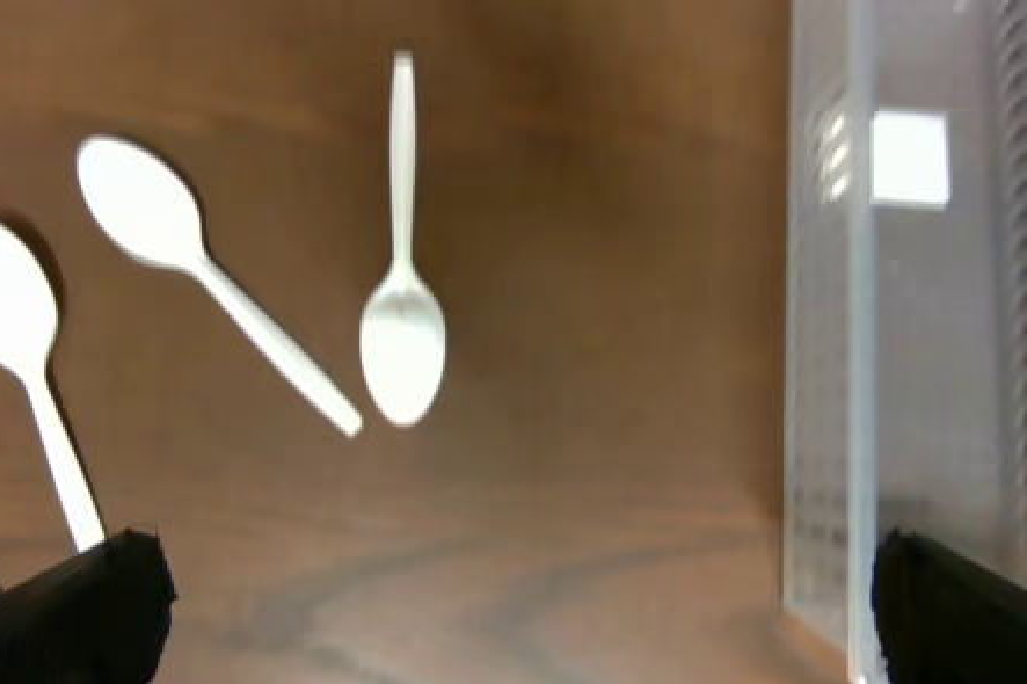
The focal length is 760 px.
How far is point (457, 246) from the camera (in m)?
0.345
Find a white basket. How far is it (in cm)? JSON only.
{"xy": [1004, 430], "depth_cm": 34.0}
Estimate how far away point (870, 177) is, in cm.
27.4
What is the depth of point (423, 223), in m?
0.346
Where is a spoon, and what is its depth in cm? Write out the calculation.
Position in the image: (140, 200)
Edges: (81, 145), (360, 424)
Size in pixels = √((360 - 81)² + (424 - 145)²) = 395 px
Actual size ≈ 17.6 cm
Distance from the camera = focal length × actual size / size in pixels = 760 × 17.6 / 395 = 33.9 cm
